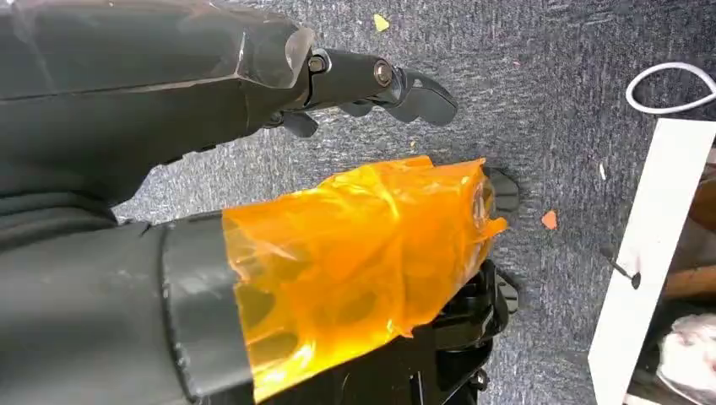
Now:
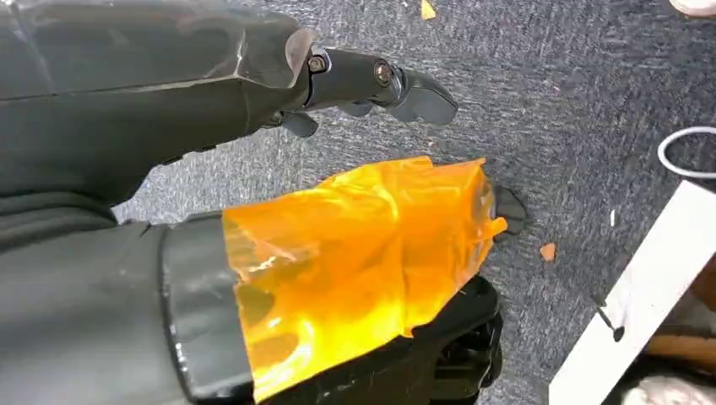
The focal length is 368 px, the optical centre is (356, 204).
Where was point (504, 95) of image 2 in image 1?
[469, 81]
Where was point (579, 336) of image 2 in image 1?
[604, 297]
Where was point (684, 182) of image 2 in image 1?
[660, 120]
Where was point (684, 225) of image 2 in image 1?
[669, 159]
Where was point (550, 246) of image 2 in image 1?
[551, 214]
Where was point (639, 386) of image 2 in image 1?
[672, 330]
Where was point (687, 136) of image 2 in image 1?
[650, 76]
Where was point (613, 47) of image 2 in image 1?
[557, 13]
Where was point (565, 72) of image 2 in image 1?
[520, 47]
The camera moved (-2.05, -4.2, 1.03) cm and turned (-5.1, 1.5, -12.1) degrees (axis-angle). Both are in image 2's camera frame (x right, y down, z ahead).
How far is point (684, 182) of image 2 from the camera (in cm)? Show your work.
Same point in image 1: (660, 120)
Lens distortion: small
Corrected for the turn = (660, 120) rotated by (5.1, -1.5, 12.1) degrees = (663, 152)
Parallax in y = 152 - 182 = -30 px
Pixels from centre = 152 - 204 = -52 px
Depth = (focal length · move down - pixels from centre · move ahead) / parallax = (368 · (-4.2) - (-52) · 1.03) / (-30) = (-1545.6 - (-53.56)) / (-30) = -1492.04 / (-30) = 49.7 cm
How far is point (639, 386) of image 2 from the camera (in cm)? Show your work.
Same point in image 1: (672, 330)
Lens distortion: small
Corrected for the turn = (672, 330) rotated by (5.1, -1.5, 12.1) degrees = (618, 351)
Parallax in y = 351 - 386 = -35 px
Pixels from centre = 351 - 204 = 147 px
Depth = (focal length · move down - pixels from centre · move ahead) / parallax = (368 · (-4.2) - 147 · 1.03) / (-35) = (-1545.6 - 151.41) / (-35) = -1697.01 / (-35) = 48.5 cm
